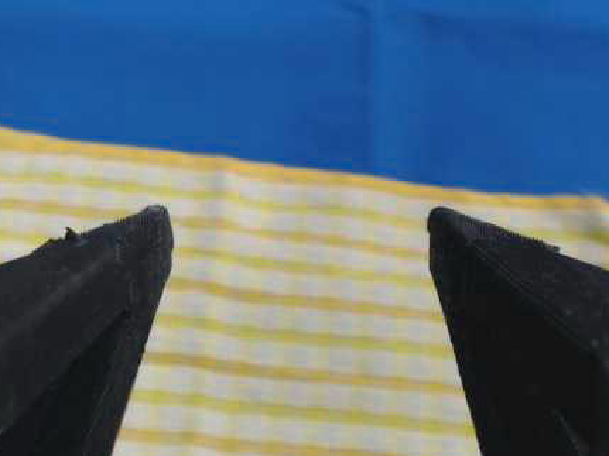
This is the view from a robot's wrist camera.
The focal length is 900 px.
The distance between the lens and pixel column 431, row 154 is 360 millimetres.
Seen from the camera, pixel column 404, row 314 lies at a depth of 321 millimetres.
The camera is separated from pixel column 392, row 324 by 319 millimetres.
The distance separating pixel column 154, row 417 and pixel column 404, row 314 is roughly 94 millimetres.
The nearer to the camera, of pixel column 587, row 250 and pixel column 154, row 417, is pixel column 154, row 417.
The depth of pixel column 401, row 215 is 340 millimetres.
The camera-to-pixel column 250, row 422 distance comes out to 297 millimetres.
